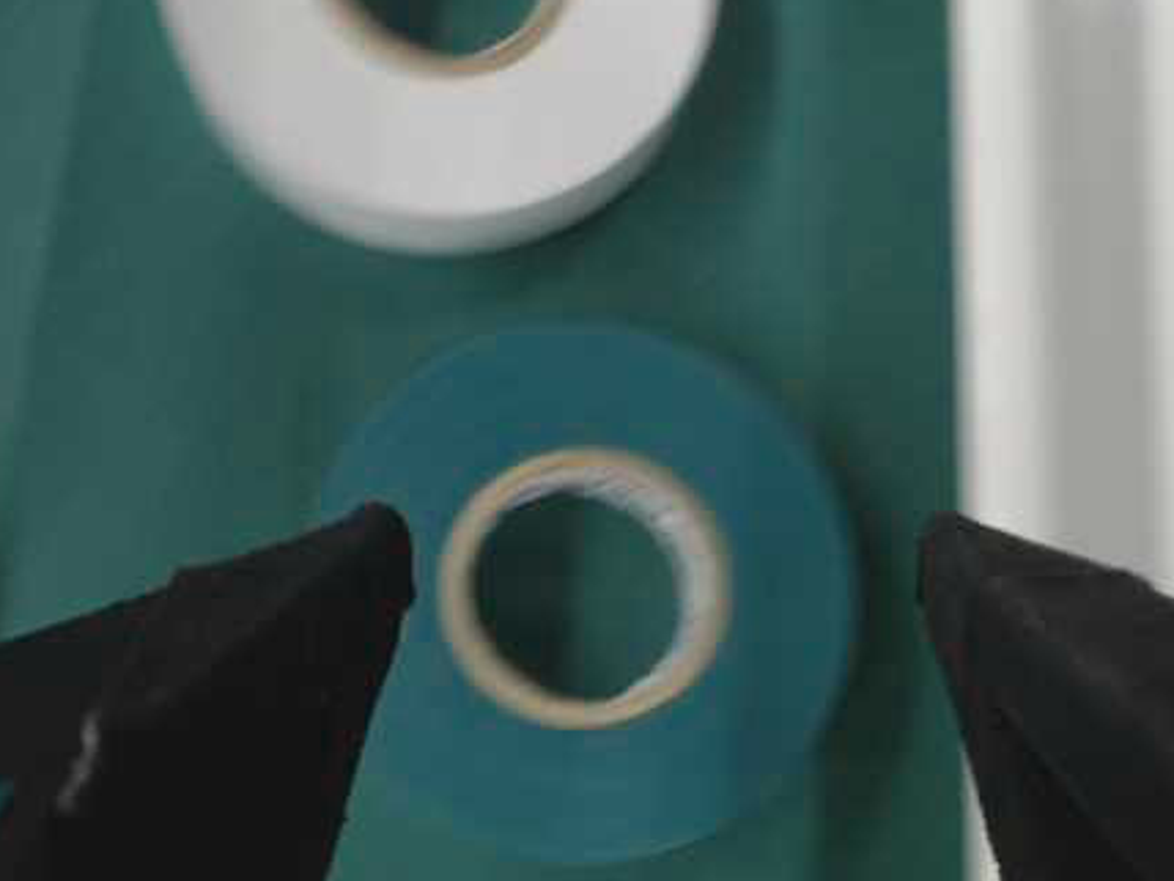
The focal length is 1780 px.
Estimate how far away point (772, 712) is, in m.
0.23
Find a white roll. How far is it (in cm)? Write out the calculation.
Location: (396, 144)
Edge pixels: (168, 31), (711, 31)
Span in pixels = 711 − 168 = 543 px
Physical span ≈ 7.4 cm
Depth = focal length × physical span / span in pixels = 1780 × 7.4 / 543 = 24.3 cm
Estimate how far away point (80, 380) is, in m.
0.25
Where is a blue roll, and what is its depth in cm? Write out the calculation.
Location: (621, 418)
Edge pixels: (554, 328), (641, 856)
Span in pixels = √((641 − 554)² + (856 − 328)²) = 535 px
Physical span ≈ 7.1 cm
Depth = focal length × physical span / span in pixels = 1780 × 7.1 / 535 = 23.6 cm
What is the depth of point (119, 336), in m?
0.25
